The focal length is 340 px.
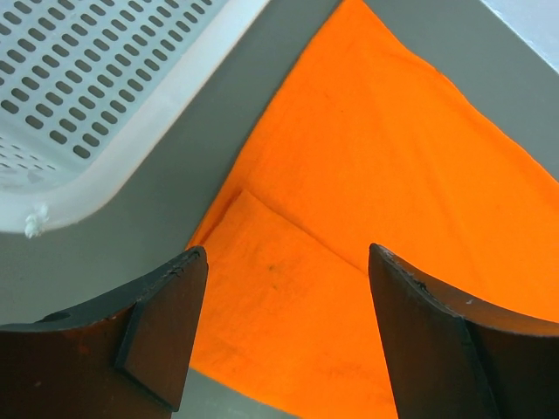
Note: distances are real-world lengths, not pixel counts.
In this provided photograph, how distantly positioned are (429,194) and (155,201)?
231 millimetres

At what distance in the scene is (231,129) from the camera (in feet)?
0.840

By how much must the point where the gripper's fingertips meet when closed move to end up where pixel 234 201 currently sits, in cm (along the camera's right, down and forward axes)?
(-3.6, -2.5, 9.4)

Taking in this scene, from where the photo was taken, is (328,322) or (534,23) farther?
(534,23)

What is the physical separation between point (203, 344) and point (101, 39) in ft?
0.711

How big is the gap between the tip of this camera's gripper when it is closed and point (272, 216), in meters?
0.106

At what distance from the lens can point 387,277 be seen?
0.121 metres

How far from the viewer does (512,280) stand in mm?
328

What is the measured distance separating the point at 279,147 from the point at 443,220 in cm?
16.5

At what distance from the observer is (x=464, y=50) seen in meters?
0.344

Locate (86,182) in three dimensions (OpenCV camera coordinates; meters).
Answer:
(-0.074, -0.010, 0.127)

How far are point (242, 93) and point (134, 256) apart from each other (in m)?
0.142

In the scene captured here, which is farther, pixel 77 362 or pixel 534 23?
pixel 534 23

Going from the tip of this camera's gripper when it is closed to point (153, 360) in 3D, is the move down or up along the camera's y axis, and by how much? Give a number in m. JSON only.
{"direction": "down", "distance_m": 0.022}

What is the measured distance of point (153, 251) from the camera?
23.0 cm

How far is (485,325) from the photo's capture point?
0.212ft

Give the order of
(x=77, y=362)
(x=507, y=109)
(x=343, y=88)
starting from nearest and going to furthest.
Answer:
(x=77, y=362) → (x=343, y=88) → (x=507, y=109)

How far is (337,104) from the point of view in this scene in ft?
0.939

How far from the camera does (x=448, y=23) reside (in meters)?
0.342

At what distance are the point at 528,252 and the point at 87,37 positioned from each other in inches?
16.73

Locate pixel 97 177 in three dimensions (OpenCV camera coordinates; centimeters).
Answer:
(-7.1, -1.2, 12.8)

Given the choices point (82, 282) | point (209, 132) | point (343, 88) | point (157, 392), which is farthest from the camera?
point (343, 88)

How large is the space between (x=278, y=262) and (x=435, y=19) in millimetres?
290

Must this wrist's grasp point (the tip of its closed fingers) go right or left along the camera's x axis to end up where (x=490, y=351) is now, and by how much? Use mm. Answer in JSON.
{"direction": "right", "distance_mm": 36}

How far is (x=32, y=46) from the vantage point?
0.705 feet

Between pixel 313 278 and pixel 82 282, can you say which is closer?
pixel 82 282

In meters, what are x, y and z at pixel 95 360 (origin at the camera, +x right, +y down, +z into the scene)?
(-0.037, 0.029, 0.066)
